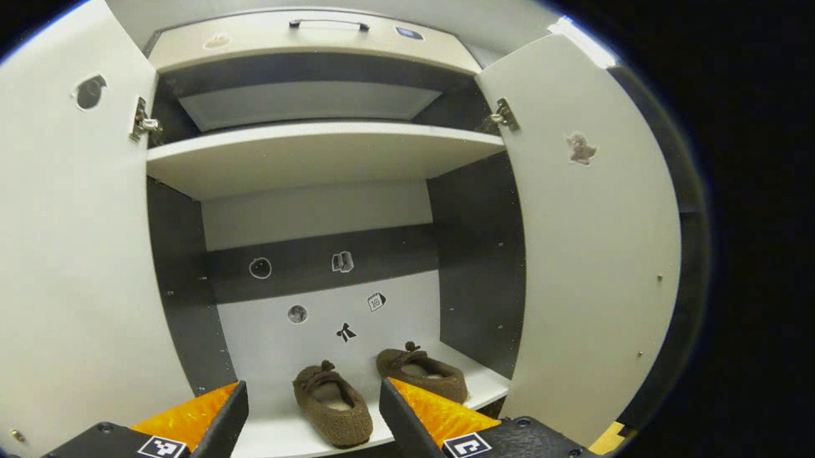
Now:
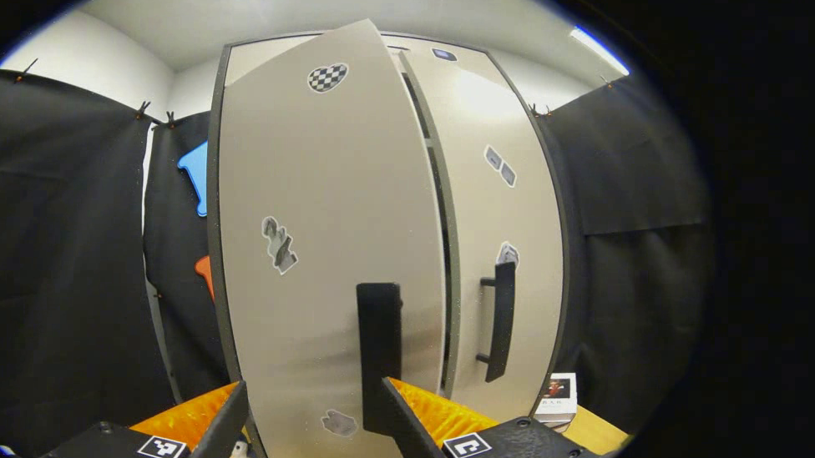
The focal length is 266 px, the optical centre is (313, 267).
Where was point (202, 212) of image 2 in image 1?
hidden
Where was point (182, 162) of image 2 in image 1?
hidden
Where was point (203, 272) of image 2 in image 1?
hidden
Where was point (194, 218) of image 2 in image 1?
hidden
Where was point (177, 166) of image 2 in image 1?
hidden
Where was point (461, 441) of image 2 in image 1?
on the gripper
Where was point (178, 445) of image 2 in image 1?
on the gripper
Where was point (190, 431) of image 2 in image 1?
on the gripper
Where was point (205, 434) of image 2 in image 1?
on the gripper
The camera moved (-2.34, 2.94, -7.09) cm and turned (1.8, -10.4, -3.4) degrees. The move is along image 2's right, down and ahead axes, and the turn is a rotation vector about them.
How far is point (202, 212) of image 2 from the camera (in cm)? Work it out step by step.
Match in image 1: hidden, so can't triangulate
Depth ≈ 96.0 cm
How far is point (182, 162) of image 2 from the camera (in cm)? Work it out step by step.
Match in image 1: hidden, so can't triangulate
Depth ≈ 94.6 cm
